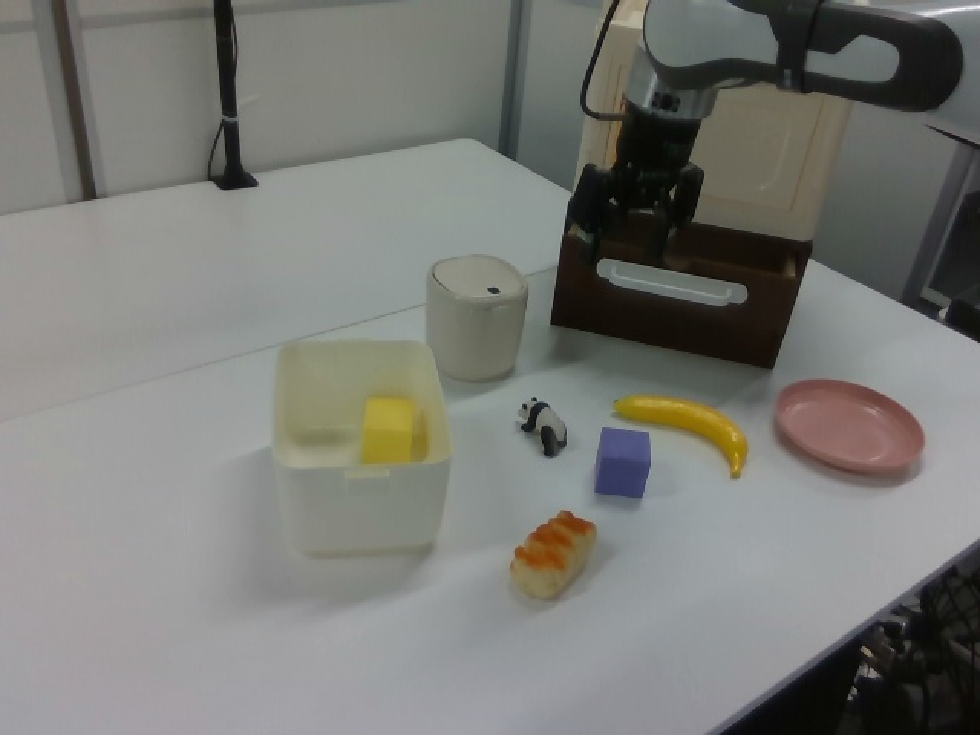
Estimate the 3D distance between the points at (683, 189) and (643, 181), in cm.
7.2
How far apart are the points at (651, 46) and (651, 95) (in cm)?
12.6
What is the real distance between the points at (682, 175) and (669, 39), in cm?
25.5
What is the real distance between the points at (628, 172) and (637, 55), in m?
0.110
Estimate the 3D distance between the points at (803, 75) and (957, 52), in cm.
10.1
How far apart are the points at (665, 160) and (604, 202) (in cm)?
7.9
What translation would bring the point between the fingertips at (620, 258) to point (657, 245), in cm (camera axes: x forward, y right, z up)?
1.2, 4.2, 1.5
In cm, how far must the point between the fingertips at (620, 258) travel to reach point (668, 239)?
5.6
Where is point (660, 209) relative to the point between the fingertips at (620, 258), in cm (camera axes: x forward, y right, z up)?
-2.0, 3.9, 4.9
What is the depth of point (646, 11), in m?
0.747
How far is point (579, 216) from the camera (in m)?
0.939
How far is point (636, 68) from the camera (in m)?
0.881
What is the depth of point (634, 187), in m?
0.939
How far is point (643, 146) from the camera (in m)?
0.901
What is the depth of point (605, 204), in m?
0.950
